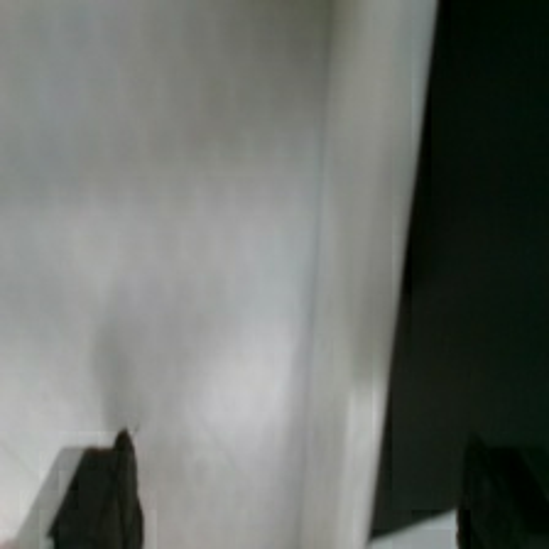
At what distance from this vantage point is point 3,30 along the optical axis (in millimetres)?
77
